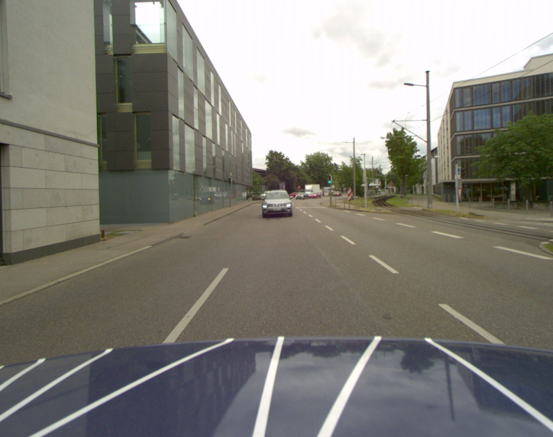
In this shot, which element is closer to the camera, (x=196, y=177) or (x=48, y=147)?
(x=48, y=147)

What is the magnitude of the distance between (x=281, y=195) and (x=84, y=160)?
470 inches

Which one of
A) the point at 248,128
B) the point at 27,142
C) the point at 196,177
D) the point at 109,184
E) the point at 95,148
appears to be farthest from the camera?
the point at 248,128

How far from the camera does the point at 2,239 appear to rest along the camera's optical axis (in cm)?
671

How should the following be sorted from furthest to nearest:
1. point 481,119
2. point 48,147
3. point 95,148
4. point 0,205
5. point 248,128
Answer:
point 248,128 → point 481,119 → point 95,148 → point 48,147 → point 0,205

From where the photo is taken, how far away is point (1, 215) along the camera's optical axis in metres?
6.64

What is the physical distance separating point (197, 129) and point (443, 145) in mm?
49593

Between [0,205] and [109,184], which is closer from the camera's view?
[0,205]

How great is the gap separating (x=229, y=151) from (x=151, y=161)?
16.9 m

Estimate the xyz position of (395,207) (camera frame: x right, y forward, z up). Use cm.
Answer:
(1118, 2666, 115)

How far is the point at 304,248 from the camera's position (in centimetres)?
837

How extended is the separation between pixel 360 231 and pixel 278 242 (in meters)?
3.76

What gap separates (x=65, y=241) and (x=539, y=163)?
28384 mm

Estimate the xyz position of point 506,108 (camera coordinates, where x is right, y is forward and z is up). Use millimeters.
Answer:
(25967, 30922, 12462)

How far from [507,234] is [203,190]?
1863cm

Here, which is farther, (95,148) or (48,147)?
(95,148)

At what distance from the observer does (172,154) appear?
15.9 m

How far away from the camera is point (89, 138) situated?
927 cm

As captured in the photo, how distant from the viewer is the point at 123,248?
31.2ft

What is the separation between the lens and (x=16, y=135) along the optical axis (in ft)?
22.1

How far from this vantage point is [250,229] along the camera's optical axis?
1362 cm

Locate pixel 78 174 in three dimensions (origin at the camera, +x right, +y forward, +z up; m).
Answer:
(-6.07, 8.83, 1.37)

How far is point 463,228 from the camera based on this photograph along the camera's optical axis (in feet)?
39.7
